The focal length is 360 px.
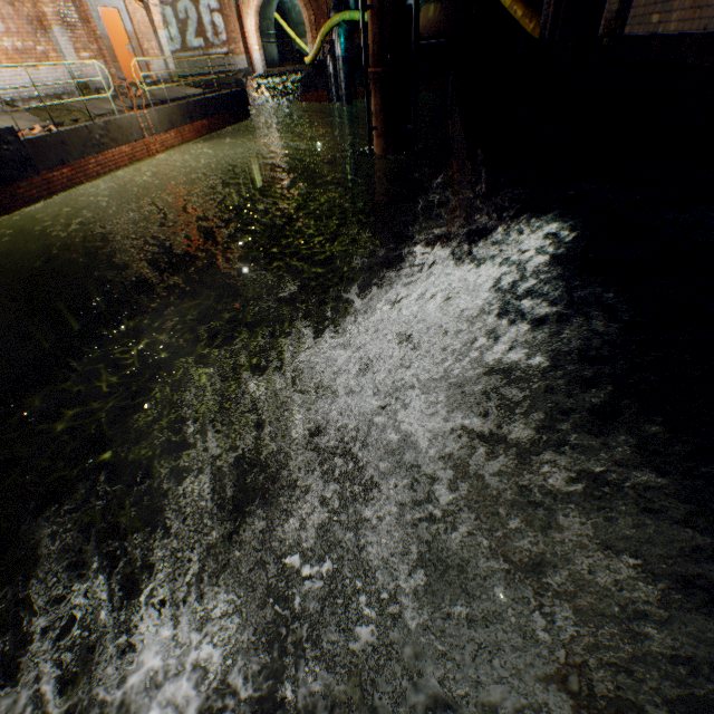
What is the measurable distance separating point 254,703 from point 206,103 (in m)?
18.6

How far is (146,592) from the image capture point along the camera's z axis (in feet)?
18.6

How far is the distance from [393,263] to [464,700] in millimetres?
9653

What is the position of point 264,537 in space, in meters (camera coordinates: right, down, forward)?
(-1.56, 3.05, 6.04)

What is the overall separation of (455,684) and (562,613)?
0.68 m

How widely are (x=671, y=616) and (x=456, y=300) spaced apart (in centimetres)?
303

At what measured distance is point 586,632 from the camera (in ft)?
3.45

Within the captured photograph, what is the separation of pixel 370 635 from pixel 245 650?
366cm

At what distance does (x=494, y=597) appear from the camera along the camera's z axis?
2533 mm

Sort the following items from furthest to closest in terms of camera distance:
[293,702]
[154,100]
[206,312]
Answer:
[154,100] → [206,312] → [293,702]

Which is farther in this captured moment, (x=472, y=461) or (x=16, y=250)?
(x=16, y=250)

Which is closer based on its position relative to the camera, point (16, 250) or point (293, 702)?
point (293, 702)

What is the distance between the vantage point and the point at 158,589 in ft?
18.7

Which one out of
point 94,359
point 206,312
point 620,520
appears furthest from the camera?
point 206,312

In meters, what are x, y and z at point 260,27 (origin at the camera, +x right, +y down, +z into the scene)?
(-6.32, -21.60, 23.39)

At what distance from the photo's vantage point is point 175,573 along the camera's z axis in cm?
585

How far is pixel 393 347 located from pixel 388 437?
2.82 metres

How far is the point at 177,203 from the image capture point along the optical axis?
1337cm

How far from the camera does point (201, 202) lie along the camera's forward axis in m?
14.7

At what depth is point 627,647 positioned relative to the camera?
100cm

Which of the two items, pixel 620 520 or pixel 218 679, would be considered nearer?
pixel 620 520

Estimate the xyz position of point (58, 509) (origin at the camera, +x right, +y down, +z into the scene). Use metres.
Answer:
(-5.63, 2.87, 6.73)

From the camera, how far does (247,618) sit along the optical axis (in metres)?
5.14
